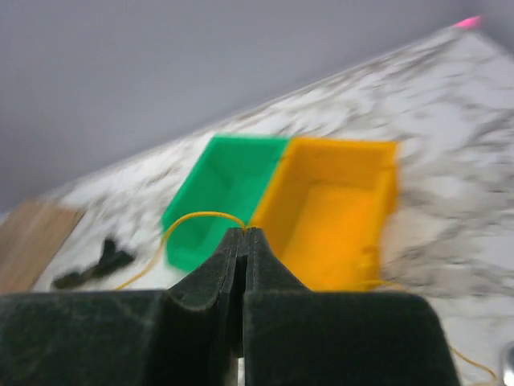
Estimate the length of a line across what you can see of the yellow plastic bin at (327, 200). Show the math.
Real span ~ 12.5 cm
Opposite edges: (254, 210), (385, 218)
Apparent span = sqrt((385 - 254)**2 + (218 - 210)**2) = 131 px
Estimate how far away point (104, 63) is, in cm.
50.5
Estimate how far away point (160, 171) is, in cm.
57.6
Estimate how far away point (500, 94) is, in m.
0.397
